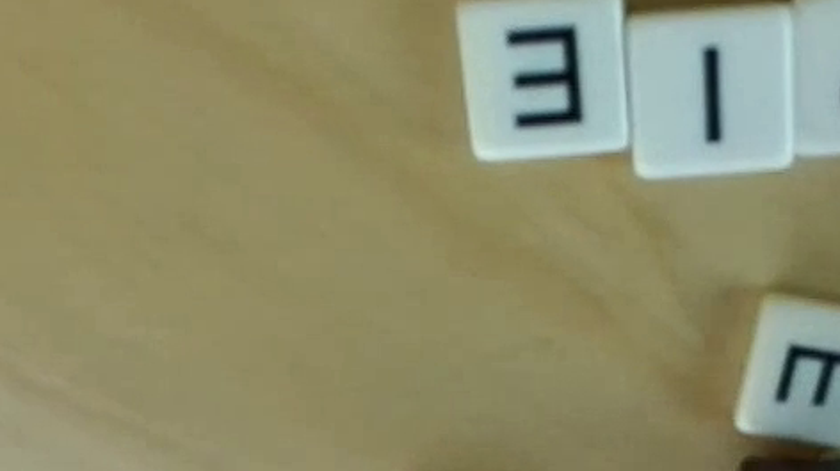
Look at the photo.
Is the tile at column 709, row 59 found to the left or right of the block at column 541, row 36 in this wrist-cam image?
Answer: Right.
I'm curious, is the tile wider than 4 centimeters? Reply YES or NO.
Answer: NO.
